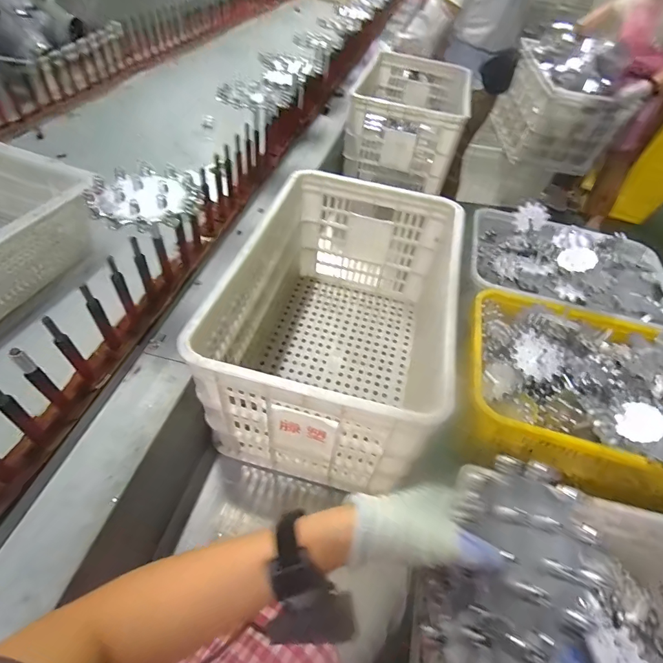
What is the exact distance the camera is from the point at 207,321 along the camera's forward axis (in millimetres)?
538

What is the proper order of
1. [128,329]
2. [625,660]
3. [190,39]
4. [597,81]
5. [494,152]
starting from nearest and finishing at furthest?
[128,329], [625,660], [190,39], [597,81], [494,152]

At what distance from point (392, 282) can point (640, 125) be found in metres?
1.814

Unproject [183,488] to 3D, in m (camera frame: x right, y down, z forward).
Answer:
(-0.238, 0.254, 0.628)

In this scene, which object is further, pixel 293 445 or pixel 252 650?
pixel 293 445

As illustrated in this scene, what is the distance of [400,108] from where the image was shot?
1.146 m

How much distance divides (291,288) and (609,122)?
1813 millimetres

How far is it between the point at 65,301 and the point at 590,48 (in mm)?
2451

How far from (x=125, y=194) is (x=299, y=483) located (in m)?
0.525

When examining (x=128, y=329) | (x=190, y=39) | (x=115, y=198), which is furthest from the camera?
(x=190, y=39)

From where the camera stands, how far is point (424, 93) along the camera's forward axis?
1477 millimetres

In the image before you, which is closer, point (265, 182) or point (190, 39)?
point (265, 182)

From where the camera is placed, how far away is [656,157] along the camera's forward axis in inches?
79.46

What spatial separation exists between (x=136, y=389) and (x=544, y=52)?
8.221ft

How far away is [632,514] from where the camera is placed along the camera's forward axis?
0.945 metres

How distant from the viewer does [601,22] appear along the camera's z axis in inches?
75.03

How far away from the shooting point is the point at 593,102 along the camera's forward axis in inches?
69.78

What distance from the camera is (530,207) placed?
5.511 feet

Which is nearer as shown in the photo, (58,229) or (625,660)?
(58,229)

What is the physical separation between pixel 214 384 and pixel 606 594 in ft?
3.736

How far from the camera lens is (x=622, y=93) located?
169.0cm

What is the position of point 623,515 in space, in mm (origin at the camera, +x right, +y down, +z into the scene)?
(713, 449, 949)

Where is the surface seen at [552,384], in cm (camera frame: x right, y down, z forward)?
(67.5, 16.3, 118.7)
